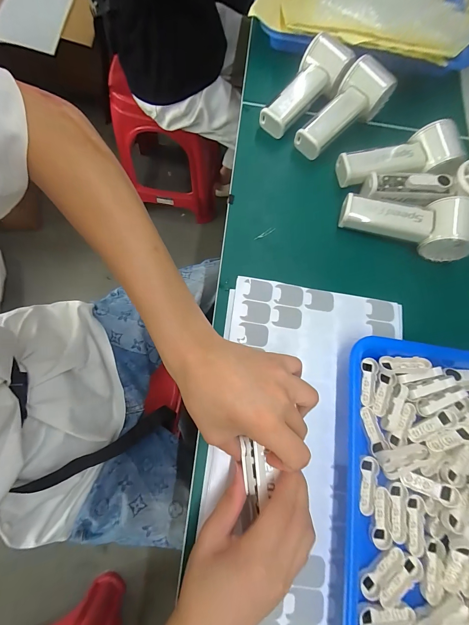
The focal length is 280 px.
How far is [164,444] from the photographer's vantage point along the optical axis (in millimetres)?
462

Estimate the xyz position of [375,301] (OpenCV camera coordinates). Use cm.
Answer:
(17.0, -1.3, 33.5)

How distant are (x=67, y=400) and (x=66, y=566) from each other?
31.28 inches

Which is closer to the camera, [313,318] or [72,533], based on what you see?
[313,318]

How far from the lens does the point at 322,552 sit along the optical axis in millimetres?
260

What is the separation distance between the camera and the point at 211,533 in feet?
0.739

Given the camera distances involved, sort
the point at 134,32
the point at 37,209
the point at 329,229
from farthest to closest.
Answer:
the point at 37,209
the point at 134,32
the point at 329,229

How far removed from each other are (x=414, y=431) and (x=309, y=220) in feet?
0.884

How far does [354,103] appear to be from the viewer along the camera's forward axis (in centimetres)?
37.3

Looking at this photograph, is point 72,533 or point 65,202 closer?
point 65,202

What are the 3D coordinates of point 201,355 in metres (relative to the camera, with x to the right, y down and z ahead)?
(-0.025, 0.033, 0.214)

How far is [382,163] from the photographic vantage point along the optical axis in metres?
0.363

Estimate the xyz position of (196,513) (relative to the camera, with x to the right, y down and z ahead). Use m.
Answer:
(-0.037, 0.191, 0.264)

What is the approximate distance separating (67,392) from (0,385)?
0.287 feet

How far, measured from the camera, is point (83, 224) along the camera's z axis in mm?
216

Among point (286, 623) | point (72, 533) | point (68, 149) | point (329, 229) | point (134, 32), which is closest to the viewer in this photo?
point (68, 149)

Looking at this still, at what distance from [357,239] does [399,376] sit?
6.94 inches

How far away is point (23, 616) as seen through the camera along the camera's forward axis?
75.5 cm

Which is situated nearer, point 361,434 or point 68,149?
point 68,149

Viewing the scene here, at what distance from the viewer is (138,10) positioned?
51.2cm

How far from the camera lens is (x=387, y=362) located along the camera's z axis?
30.5 cm

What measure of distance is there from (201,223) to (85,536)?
40.57 inches

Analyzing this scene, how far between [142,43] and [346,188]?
591mm
